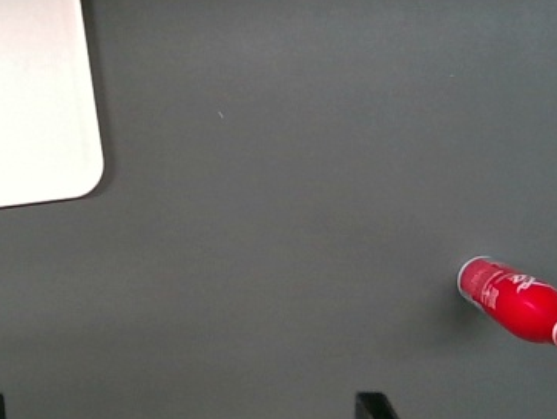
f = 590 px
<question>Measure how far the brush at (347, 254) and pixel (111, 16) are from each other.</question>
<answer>No brush in view.</answer>
